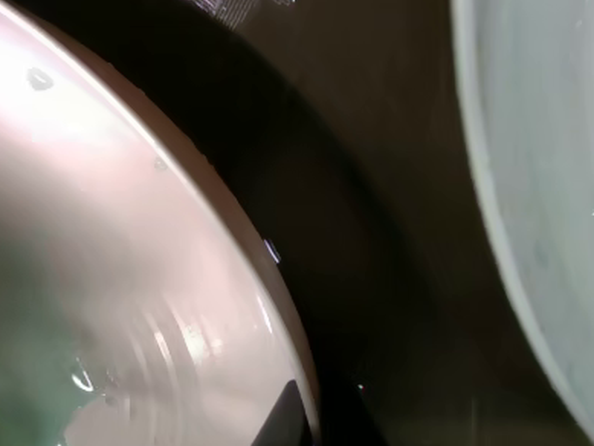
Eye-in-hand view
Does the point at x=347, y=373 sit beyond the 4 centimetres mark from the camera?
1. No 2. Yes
2
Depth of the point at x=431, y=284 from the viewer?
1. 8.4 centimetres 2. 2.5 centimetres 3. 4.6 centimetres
1
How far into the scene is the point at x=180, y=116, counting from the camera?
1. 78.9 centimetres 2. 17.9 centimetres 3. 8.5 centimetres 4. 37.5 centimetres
3
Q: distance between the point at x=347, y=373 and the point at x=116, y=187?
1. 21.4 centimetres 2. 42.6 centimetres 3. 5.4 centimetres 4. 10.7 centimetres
3
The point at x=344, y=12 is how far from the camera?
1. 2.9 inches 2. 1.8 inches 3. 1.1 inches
1
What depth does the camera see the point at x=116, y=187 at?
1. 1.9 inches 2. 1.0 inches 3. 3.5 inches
3
